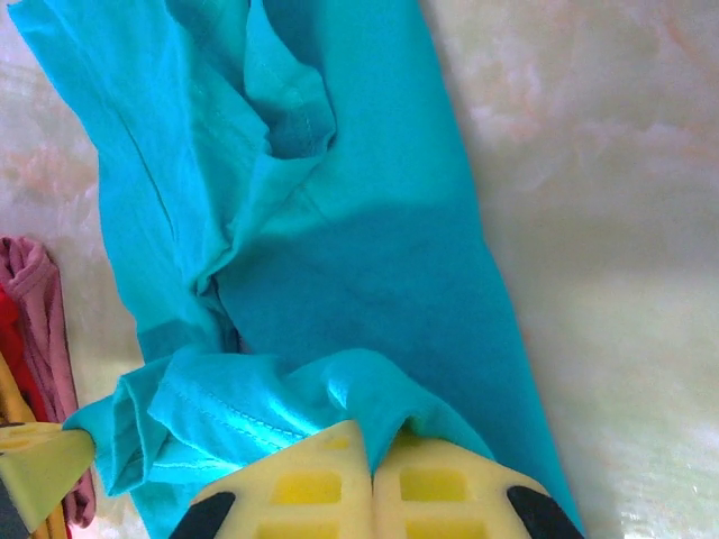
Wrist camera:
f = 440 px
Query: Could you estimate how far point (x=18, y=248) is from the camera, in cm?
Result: 32.1 cm
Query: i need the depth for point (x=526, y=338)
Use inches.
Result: 5.2 in
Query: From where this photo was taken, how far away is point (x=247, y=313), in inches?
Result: 7.3 in
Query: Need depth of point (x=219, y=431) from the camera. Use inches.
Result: 5.1 in
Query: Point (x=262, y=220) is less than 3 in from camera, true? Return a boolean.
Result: False
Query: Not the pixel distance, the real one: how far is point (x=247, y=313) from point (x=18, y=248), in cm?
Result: 25.0 cm
